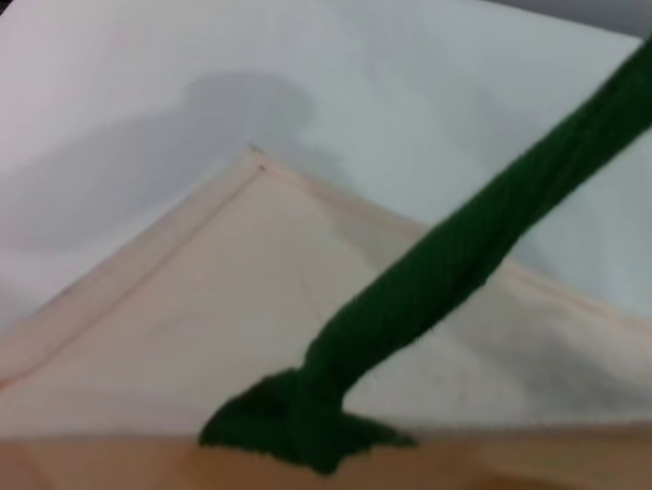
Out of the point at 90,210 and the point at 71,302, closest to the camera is the point at 71,302.
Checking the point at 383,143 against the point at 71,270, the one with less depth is the point at 71,270.
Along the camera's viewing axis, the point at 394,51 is 0.438 meters out.
